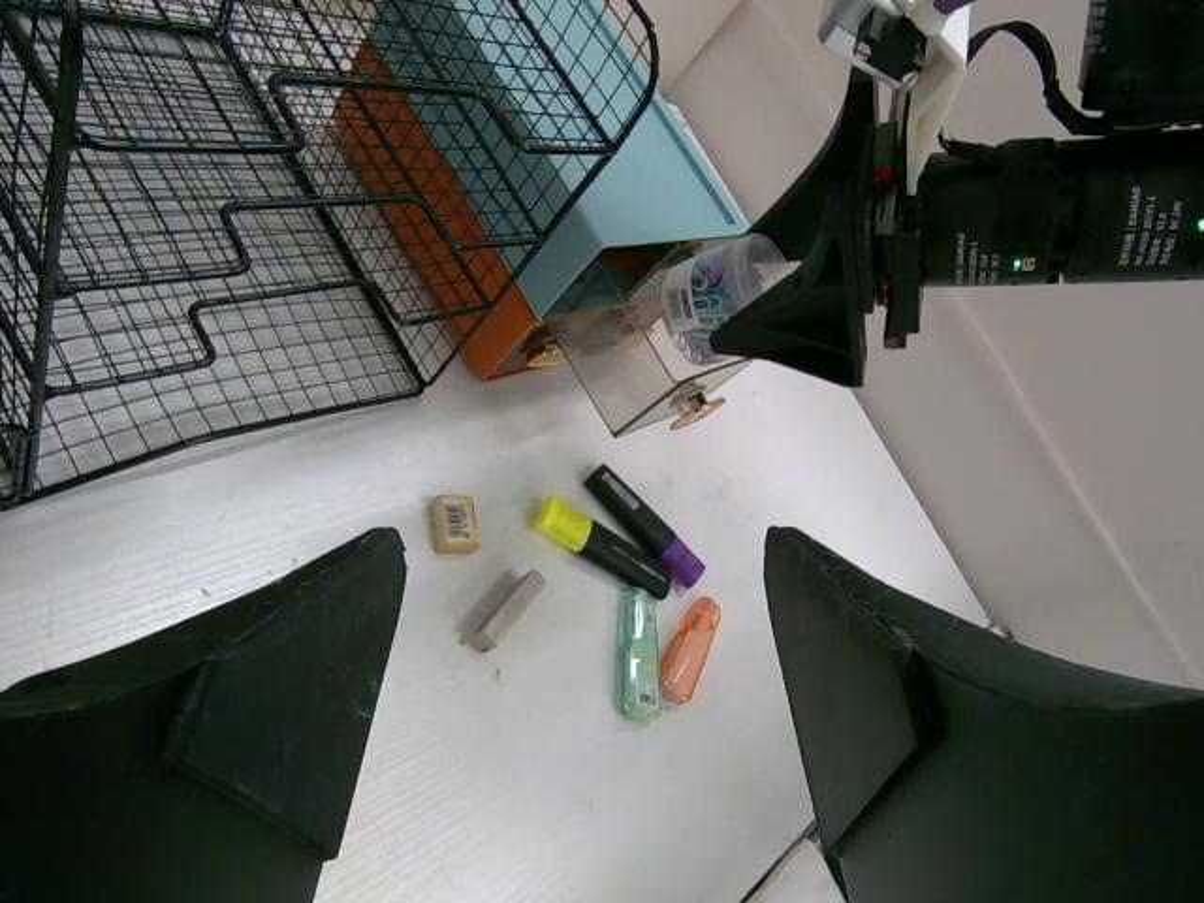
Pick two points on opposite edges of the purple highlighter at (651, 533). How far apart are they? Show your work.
True size ≈ 10.5 cm
Edge pixels: (592, 474), (697, 579)
Apparent size = √((697 - 592)² + (579 - 474)²) = 148 px
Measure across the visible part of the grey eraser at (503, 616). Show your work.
True size ≈ 5.7 cm
Edge pixels: (473, 647), (542, 578)
Apparent size = √((542 - 473)² + (647 - 578)²) = 98 px
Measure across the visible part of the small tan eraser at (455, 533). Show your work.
True size ≈ 3.3 cm
Edge pixels: (455, 497), (455, 554)
Apparent size = 554 - 497 = 57 px
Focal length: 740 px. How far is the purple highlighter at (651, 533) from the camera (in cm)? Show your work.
Depth = focal length × true size / apparent size = 740 × 10.5 / 148 = 52.5 cm
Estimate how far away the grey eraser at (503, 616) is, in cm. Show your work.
Depth = focal length × true size / apparent size = 740 × 5.7 / 98 = 43.0 cm
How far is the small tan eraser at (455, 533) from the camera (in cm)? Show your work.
Depth = focal length × true size / apparent size = 740 × 3.3 / 57 = 42.8 cm
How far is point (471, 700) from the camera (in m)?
0.39
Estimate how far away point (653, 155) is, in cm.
48.8
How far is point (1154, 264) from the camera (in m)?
0.28
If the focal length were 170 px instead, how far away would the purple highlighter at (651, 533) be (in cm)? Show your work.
Depth = focal length × true size / apparent size = 170 × 10.5 / 148 = 12.1 cm
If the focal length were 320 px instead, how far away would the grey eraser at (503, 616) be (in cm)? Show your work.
Depth = focal length × true size / apparent size = 320 × 5.7 / 98 = 18.6 cm
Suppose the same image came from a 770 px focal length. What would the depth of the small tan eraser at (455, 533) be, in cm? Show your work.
Depth = focal length × true size / apparent size = 770 × 3.3 / 57 = 44.6 cm
